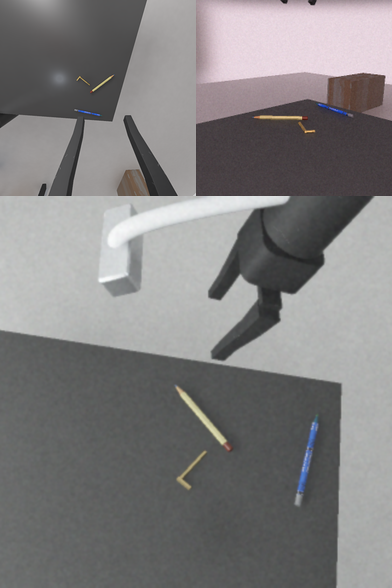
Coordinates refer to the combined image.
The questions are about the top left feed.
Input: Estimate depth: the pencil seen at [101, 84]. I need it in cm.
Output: 36.6 centimetres.
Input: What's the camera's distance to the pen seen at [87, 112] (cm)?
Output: 40.9 centimetres.
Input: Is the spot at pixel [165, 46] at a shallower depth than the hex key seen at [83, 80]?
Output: No.
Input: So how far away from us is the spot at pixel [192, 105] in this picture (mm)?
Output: 1447 millimetres.
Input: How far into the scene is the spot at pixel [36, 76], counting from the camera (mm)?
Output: 328 millimetres.
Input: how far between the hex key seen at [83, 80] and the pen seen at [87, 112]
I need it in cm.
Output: 16.2 centimetres.
